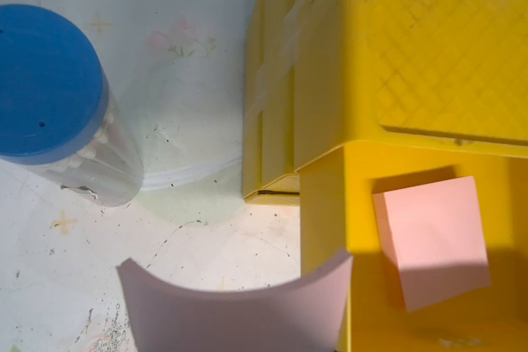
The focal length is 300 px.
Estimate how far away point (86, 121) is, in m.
0.14
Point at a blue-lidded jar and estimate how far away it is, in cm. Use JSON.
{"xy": [25, 101], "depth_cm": 13.1}
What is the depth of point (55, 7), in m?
0.34
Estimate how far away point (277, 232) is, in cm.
35.7
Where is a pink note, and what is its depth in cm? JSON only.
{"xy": [428, 217], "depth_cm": 20.2}
